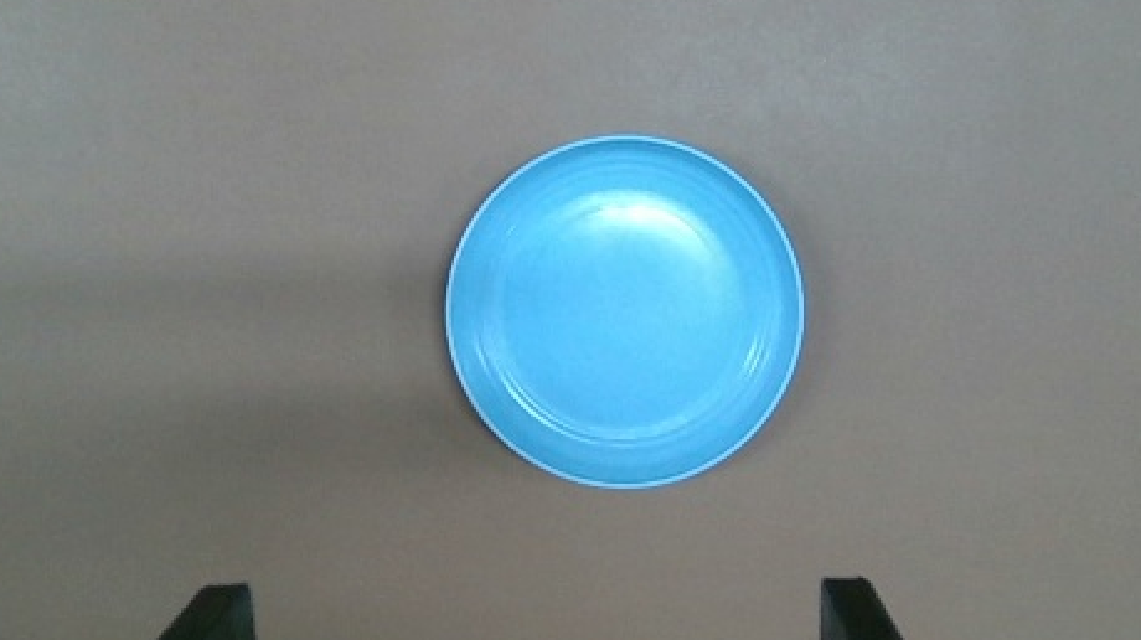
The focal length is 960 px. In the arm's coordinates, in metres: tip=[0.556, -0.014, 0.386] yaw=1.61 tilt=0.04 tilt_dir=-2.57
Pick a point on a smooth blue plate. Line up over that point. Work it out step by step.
Smooth blue plate: at (628, 313)
Going straight down, the gripper lands at: (592, 295)
Error right in the image: about 0.021 m
Error up in the image: about -0.011 m
Image right, in the arm's axes = (cos(yaw), sin(yaw)) = (cos(1.61), sin(1.61)) = (-0.039, 0.999)
Image up, in the arm's axes = (-sin(yaw), cos(yaw)) = (-0.999, -0.039)
Move = error right * image right + error up * image up = 0.021 * (-0.039, 0.999) + (-0.011) * (-0.999, -0.039) = (0.010, 0.021) m
Target = tip + move = (0.556, -0.014) + (0.010, 0.021) = (0.566, 0.007) m
Distance to move = sqrt(0.010^2 + 0.021^2) = 0.023 m
Lined up already (within 0.02 m)? 0.023 >= 0.02, so no
